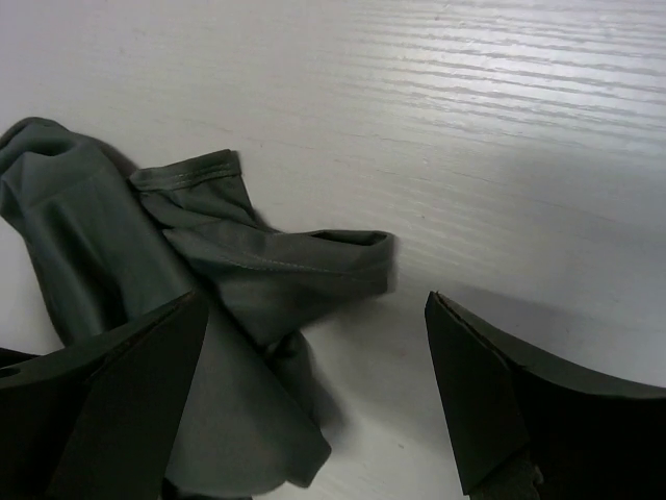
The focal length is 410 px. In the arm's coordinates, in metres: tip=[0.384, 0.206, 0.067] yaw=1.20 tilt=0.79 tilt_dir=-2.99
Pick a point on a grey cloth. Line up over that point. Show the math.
Grey cloth: pixel (119, 245)
Going straight down, the gripper lands at: (357, 277)
Error right in the image ≈ -0.135 m
Error up in the image ≈ 0.004 m
Image right, in the arm's axes = (cos(yaw), sin(yaw)) = (cos(1.20), sin(1.20)) = (0.362, 0.932)
Image up, in the arm's axes = (-sin(yaw), cos(yaw)) = (-0.932, 0.362)
Move = error right · image right + error up · image up = -0.135 · (0.362, 0.932) + 0.004 · (-0.932, 0.362) = (-0.053, -0.124) m
New position = tip + move = (0.384, 0.206) + (-0.053, -0.124) = (0.331, 0.082) m
Length of the move = √((-0.053)² + (-0.124)²) = 0.135 m
Lined up before moving (within 0.02 m)? 0.135 ≥ 0.02, so no
